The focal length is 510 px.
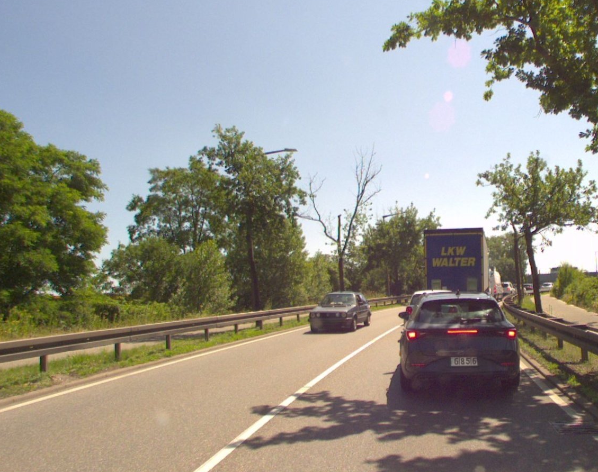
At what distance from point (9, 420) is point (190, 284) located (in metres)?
23.4

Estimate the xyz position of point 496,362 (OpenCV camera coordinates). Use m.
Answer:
(2.58, 1.61, 6.22)

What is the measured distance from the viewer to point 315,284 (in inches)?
1594

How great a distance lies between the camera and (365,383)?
26.1 ft

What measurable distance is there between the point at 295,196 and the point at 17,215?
39.5 ft

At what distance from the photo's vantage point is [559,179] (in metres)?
15.8

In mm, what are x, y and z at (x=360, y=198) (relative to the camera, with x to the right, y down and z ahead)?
(4110, -2298, 32669)

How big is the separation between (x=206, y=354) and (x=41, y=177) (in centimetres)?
2054

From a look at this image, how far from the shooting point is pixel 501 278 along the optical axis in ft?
139

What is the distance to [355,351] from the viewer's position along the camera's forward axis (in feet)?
39.9

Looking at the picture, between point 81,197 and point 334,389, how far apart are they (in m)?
25.7

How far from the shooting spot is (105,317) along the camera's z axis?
2663cm

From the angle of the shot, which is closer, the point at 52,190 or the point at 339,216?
the point at 52,190

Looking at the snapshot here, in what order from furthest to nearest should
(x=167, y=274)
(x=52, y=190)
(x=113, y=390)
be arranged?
(x=167, y=274)
(x=52, y=190)
(x=113, y=390)

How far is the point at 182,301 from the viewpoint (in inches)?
1150

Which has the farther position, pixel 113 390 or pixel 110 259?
pixel 110 259

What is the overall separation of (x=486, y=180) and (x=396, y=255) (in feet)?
84.2

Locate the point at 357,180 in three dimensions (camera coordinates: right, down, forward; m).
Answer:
(3.81, -3.35, 31.99)

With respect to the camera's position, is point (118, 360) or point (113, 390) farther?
point (118, 360)

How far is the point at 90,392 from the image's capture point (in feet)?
27.5

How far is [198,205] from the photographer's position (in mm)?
46362

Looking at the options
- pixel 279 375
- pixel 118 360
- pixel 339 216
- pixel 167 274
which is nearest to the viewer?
pixel 279 375

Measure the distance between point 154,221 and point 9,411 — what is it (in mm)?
43877
